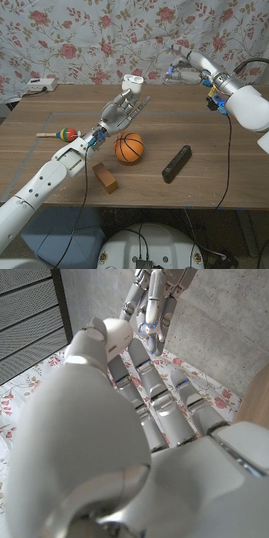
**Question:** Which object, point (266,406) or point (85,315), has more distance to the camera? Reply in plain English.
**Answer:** Depth comparison of point (266,406) and point (85,315): the farther is point (85,315).

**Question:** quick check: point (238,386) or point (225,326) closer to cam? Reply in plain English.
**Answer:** Comparing how far point (238,386) and point (225,326) are from the camera, the nearer is point (225,326).

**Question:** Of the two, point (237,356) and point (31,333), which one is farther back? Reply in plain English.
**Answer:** Out of point (237,356) and point (31,333), the one further from the camera is point (31,333).

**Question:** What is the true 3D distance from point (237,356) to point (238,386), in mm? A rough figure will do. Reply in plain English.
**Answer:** In the real scene, point (237,356) and point (238,386) are separated by 175 mm, point to point.

